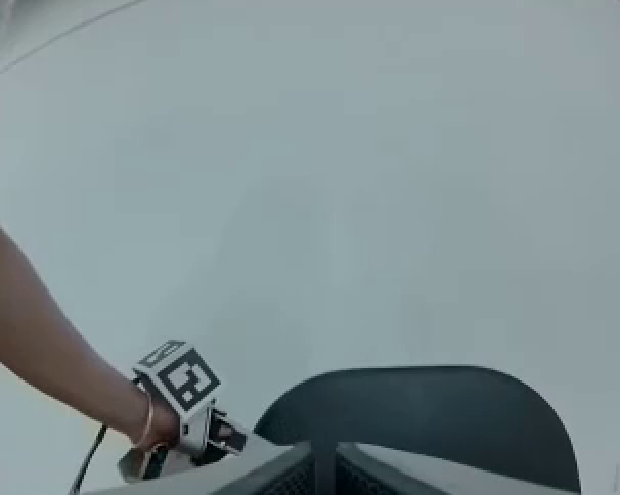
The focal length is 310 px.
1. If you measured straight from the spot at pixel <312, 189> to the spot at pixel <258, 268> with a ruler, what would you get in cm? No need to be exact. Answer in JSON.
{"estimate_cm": 22}
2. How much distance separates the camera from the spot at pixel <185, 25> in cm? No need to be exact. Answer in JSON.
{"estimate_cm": 88}
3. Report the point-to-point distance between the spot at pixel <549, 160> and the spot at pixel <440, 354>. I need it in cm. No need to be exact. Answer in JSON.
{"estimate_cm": 56}
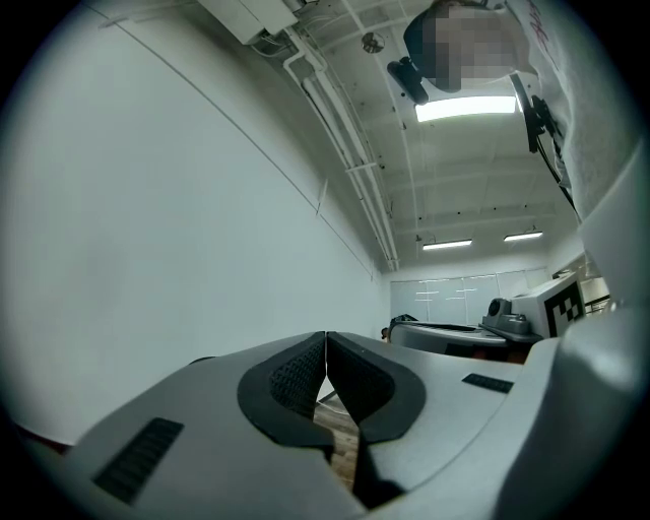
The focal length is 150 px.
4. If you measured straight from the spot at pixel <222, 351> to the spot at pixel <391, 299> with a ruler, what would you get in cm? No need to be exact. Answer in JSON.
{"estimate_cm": 398}
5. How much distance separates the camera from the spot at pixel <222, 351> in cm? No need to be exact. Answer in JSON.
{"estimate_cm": 64}
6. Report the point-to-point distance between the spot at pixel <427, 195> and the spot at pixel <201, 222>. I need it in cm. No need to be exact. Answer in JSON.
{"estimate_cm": 370}
